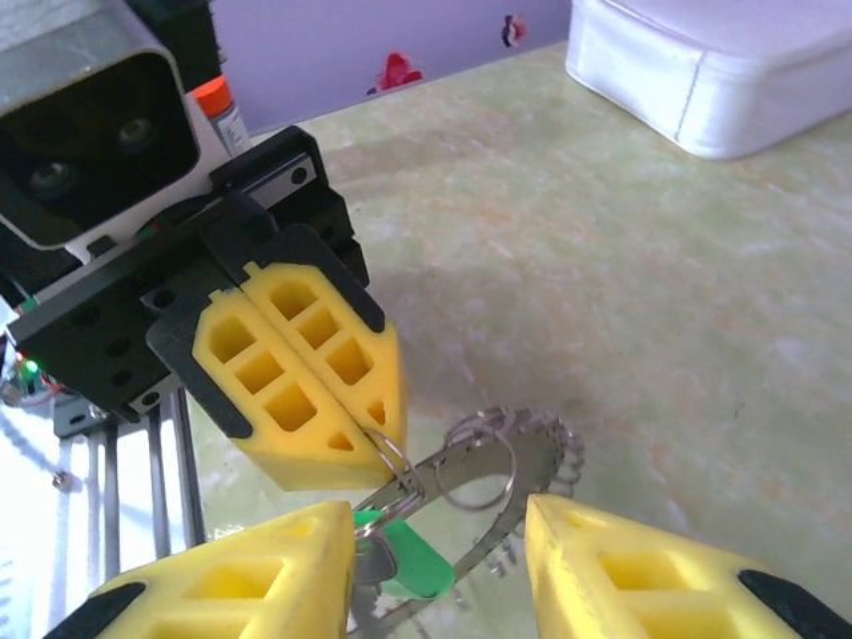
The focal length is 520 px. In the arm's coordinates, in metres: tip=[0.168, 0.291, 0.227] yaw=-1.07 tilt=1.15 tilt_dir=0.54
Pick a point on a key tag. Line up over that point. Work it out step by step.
Key tag: pixel (424, 573)
Where the gripper would land: (454, 584)
Gap right in the image ≈ -0.007 m
Gap up in the image ≈ 0.003 m
Image right, in the arm's axes = (cos(yaw), sin(yaw)) = (cos(-1.07), sin(-1.07)) = (0.480, -0.877)
Image up, in the arm's axes = (-sin(yaw), cos(yaw)) = (0.877, 0.480)
Move = gap right × image right + gap up × image up = -0.007 × (0.480, -0.877) + 0.003 × (0.877, 0.480) = (-0.001, 0.008) m
Target = tip + move = (0.168, 0.291) + (-0.001, 0.008) = (0.167, 0.299) m
Distance to move = √((-0.001)² + 0.008²) = 0.008 m
Already lined up (within 0.02 m)? 0.008 < 0.02, so yes
